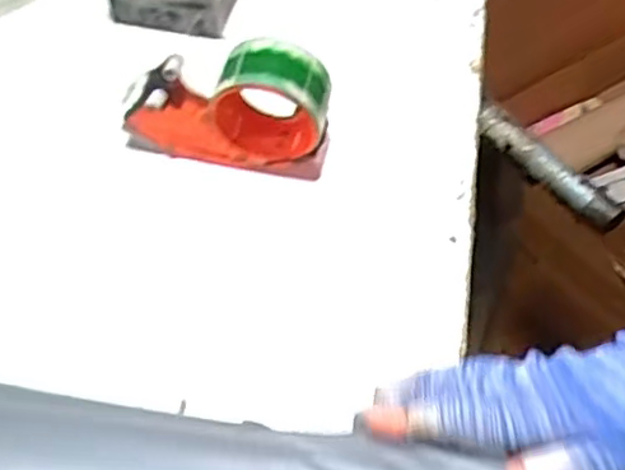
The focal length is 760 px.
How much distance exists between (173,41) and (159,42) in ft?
0.045

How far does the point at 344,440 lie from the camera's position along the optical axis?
1.342 ft

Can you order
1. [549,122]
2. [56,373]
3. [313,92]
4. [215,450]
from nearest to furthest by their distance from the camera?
[215,450]
[313,92]
[56,373]
[549,122]

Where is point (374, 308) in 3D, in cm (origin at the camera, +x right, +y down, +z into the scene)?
(8.0, 9.4, 97.9)

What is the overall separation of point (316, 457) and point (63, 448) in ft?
0.439

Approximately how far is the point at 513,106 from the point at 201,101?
880 mm

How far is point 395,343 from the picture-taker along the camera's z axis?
0.992 meters

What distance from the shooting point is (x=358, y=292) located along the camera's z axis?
3.190 ft

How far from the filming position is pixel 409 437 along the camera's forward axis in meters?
0.411

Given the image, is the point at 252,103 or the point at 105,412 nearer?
the point at 105,412

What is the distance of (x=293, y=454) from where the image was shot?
0.402 m

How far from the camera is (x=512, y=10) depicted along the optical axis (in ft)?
3.852

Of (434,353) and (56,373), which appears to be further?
(434,353)

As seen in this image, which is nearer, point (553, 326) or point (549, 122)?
point (553, 326)

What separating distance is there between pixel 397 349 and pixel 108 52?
0.528m

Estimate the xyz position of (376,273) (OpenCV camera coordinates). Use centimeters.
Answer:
(7.9, 4.7, 95.0)

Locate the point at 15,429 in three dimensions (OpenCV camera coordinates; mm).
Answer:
(-159, 105, 405)

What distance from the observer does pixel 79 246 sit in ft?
2.406

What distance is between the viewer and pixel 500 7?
3.743 feet

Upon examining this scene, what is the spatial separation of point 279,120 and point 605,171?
92.5 cm

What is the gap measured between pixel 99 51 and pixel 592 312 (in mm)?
642

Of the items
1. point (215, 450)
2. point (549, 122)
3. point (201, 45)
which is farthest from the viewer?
point (549, 122)

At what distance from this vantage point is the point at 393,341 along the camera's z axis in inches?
39.05
